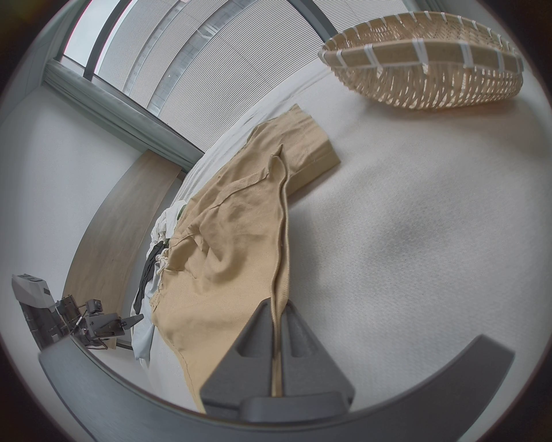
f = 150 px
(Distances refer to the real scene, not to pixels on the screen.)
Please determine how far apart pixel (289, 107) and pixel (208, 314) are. Best guess: 0.416 meters.
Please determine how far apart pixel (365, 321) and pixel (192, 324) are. Best guess: 0.166 meters.
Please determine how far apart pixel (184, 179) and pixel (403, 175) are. Best guess: 1.477 meters.
